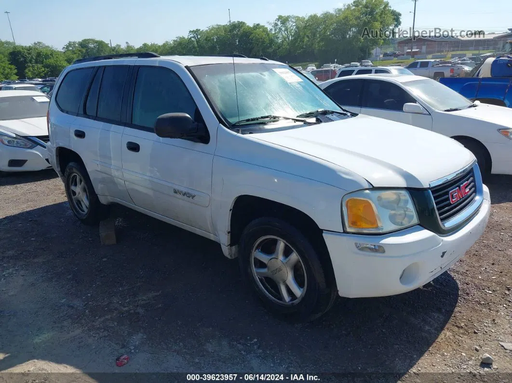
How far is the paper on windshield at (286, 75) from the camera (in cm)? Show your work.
Endpoints: (272, 69), (302, 81)
Physical span: about 31.5 cm
Apparent span = sqrt((302 - 272)^2 + (81 - 69)^2) = 32 px
Focal length: about 440 px
Distance from the camera = focal length * physical span / apparent span = 440 * 31.5 / 32 = 433.1 cm
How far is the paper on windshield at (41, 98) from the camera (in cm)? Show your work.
Endpoints: (32, 98), (49, 99)
Physical span: about 37.2 cm
Apparent span = sqrt((49 - 32)^2 + (99 - 98)^2) = 17 px
Distance from the camera = focal length * physical span / apparent span = 440 * 37.2 / 17 = 962.8 cm
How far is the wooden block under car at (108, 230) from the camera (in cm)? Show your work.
Endpoints: (106, 219), (109, 245)
Physical span: about 28.5 cm
Apparent span = sqrt((109 - 106)^2 + (245 - 219)^2) = 26 px
Distance from the camera = focal length * physical span / apparent span = 440 * 28.5 / 26 = 482.3 cm
